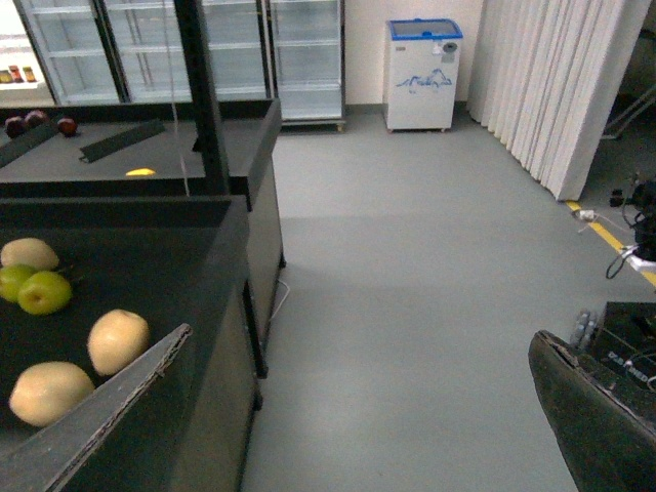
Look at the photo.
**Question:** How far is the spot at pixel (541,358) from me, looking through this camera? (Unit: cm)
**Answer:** About 9.4 centimeters.

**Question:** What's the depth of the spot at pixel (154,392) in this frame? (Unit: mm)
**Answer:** About 79 millimeters.

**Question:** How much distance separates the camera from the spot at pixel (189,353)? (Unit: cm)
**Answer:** About 9.5 centimeters.

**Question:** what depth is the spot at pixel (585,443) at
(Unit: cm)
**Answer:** About 8.0 centimeters.

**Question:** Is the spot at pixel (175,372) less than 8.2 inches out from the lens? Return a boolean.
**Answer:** True

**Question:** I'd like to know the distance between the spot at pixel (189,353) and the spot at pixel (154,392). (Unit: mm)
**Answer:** About 17 millimeters.

